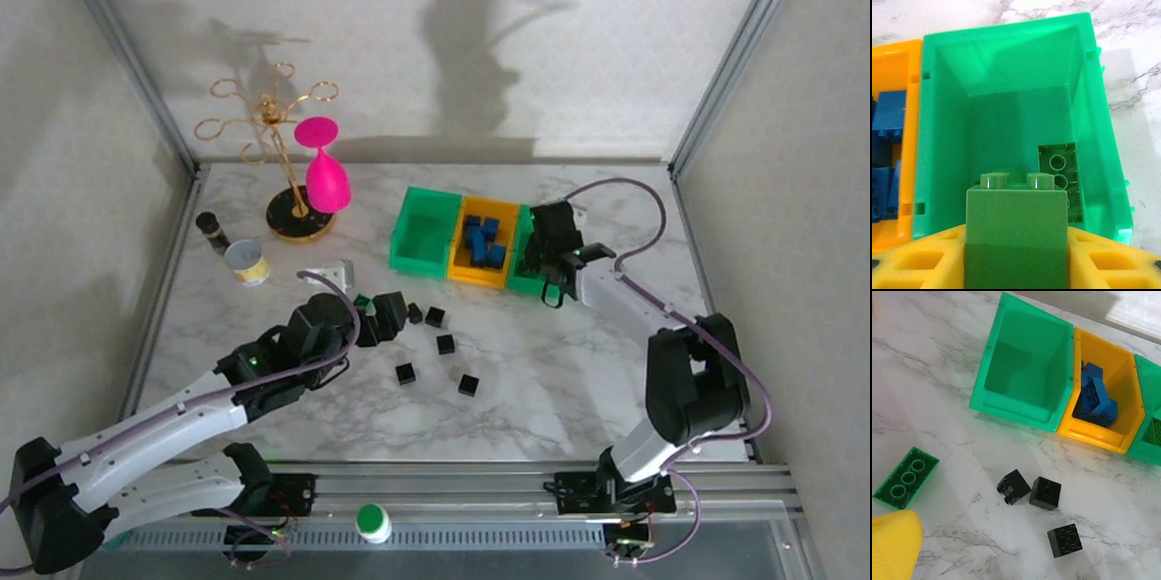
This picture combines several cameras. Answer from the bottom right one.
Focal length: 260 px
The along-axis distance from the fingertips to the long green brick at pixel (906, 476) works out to 5.5 inches.
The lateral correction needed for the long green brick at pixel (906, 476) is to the left.
